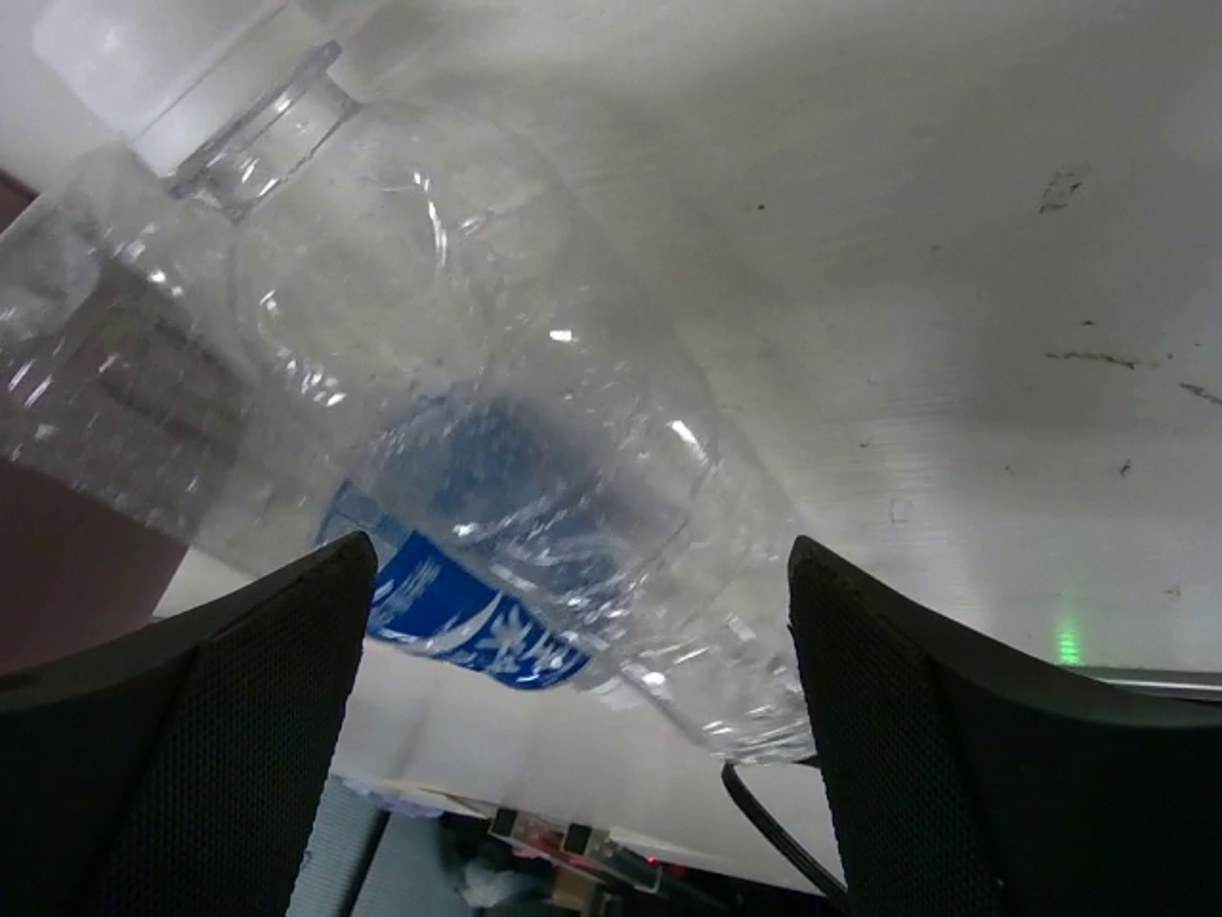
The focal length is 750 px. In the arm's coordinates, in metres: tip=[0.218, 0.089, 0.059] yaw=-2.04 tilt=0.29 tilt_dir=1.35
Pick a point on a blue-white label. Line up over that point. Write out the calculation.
Blue-white label: at (434, 610)
Where the gripper would land: (647, 368)
Offset right in the image ~ -0.032 m
Offset up in the image ~ -0.026 m
Image right, in the arm's axes = (cos(yaw), sin(yaw)) = (cos(-2.04), sin(-2.04)) = (-0.452, -0.892)
Image up, in the arm's axes = (-sin(yaw), cos(yaw)) = (0.892, -0.452)
Move = offset right * image right + offset up * image up = -0.032 * (-0.452, -0.892) + (-0.026) * (0.892, -0.452) = (-0.009, 0.040) m
Target = tip + move = (0.218, 0.089) + (-0.009, 0.040) = (0.209, 0.129) m
Distance to move = sqrt((-0.009)**2 + 0.040**2) = 0.041 m
Already lined up (within 0.02 m)? 0.041 >= 0.02, so no
